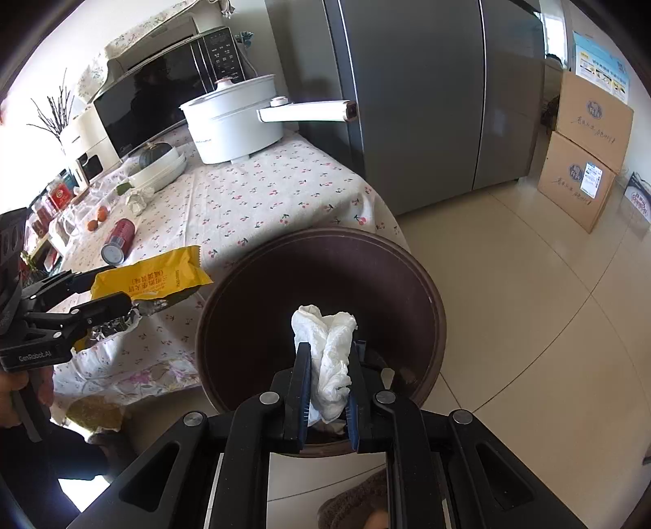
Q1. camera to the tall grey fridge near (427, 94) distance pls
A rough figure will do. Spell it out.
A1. Forty-one centimetres.

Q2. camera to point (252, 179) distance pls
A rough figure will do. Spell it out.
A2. Forty centimetres.

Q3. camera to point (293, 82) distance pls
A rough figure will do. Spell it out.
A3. Sixty-five centimetres.

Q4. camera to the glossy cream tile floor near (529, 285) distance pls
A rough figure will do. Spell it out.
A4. Fifty-one centimetres.

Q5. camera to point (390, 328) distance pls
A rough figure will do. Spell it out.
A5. Thirty-six centimetres.

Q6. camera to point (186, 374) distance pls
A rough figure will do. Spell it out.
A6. Thirty-seven centimetres.

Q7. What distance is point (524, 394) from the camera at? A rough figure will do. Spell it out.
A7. Thirty-seven centimetres.

